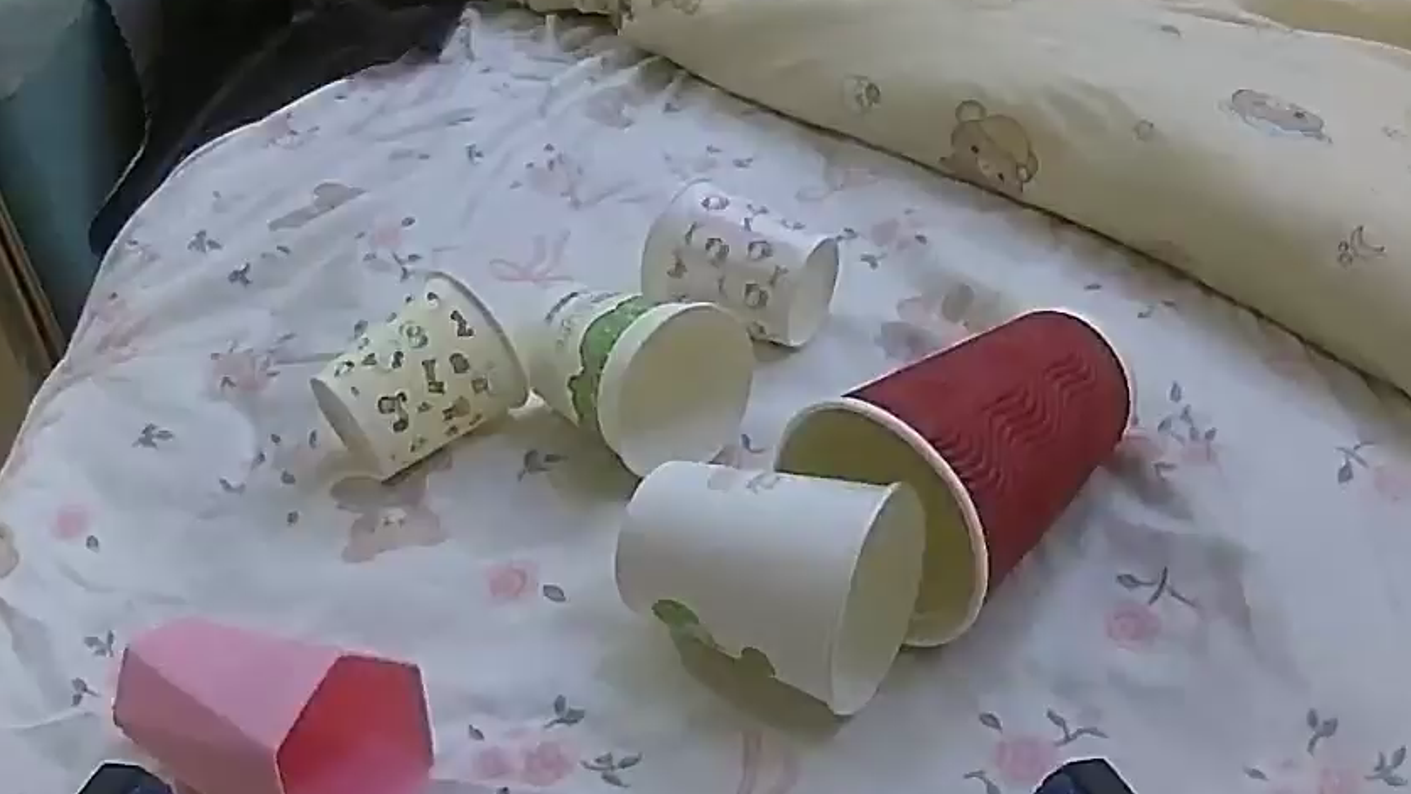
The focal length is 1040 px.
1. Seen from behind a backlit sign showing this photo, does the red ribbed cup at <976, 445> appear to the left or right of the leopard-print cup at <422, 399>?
left
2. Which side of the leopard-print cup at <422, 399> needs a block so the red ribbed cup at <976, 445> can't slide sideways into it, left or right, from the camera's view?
right
